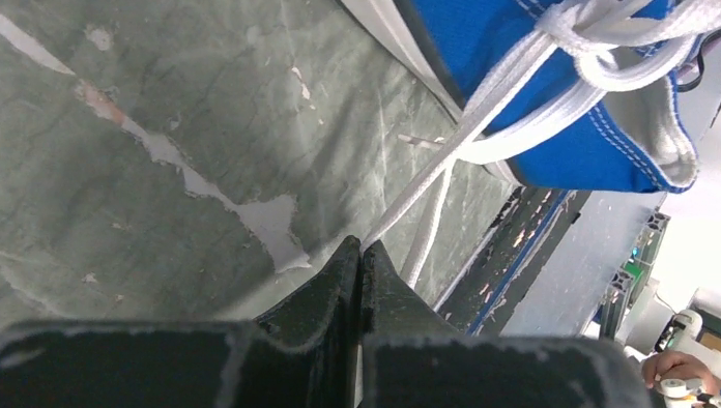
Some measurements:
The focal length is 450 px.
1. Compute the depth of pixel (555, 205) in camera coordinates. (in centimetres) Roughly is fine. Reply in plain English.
It's 31 cm away.
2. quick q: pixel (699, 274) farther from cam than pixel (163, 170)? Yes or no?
Yes
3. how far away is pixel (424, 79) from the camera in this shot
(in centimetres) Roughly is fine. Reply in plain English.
I'd estimate 13 cm.
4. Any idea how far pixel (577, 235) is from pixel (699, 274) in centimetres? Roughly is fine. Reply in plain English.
Around 196 cm, point to point.
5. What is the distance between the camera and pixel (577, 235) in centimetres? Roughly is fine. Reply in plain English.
Around 38 cm.
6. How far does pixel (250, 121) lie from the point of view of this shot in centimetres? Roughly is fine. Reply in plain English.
Estimated at 11 cm.
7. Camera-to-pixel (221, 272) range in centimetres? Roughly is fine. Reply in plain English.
Around 13 cm.
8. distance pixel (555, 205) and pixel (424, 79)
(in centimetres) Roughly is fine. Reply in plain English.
21 cm or so.
